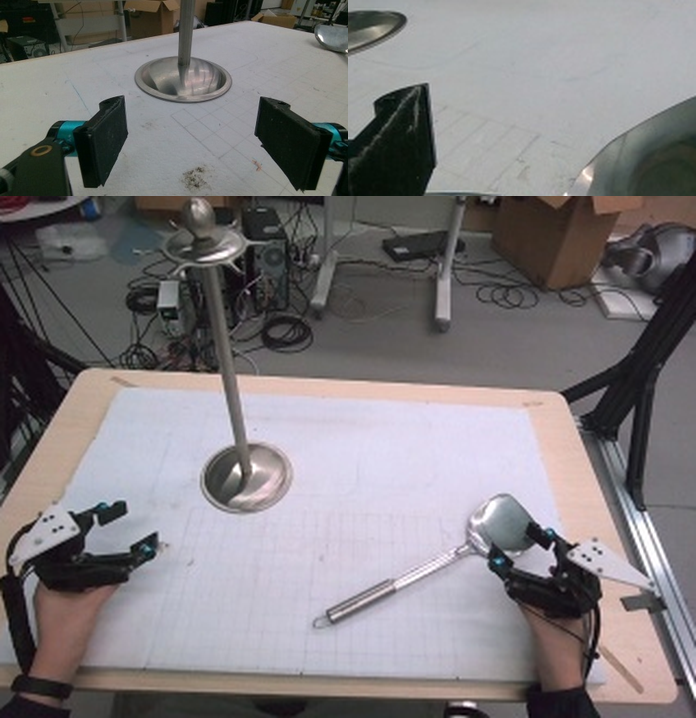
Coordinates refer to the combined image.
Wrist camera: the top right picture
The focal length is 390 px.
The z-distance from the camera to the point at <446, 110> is 26 centimetres.
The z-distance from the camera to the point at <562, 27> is 36 centimetres.
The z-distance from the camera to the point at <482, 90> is 28 centimetres.
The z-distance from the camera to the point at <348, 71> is 35 centimetres.
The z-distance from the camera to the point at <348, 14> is 46 centimetres.
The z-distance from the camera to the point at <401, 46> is 38 centimetres.
